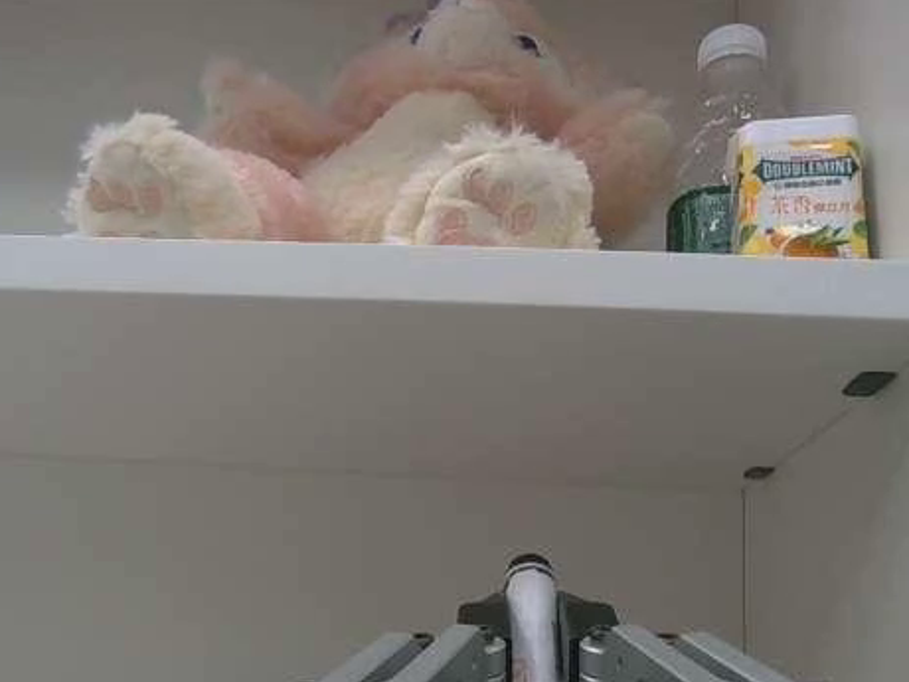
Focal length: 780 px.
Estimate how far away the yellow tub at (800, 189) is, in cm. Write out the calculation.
Physical size ≈ 4.5 cm
Edges: (730, 194), (864, 185)
Apparent size = √((864 − 730)² + (194 − 185)²) = 134 px
Distance = focal length × physical size / apparent size = 780 × 4.5 / 134 = 26.2 cm
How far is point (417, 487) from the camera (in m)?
0.45
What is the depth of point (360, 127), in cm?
40.1
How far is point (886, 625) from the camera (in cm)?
24.3
